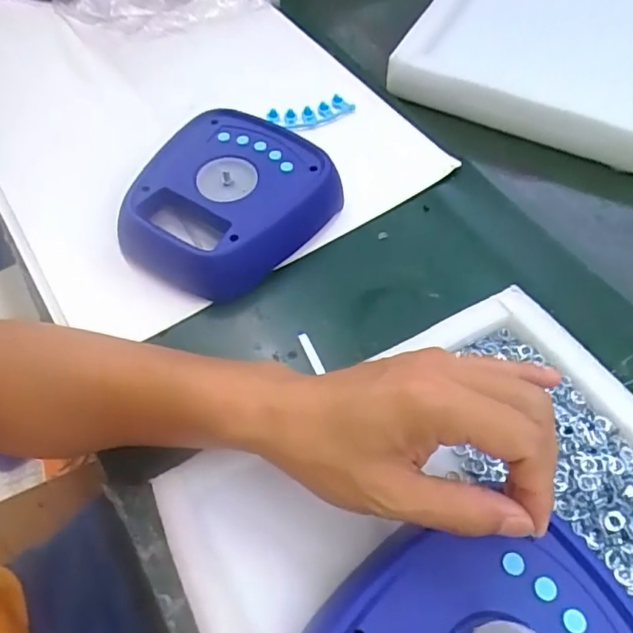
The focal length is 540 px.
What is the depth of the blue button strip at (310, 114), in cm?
57.9
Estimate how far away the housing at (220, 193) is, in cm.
48.4
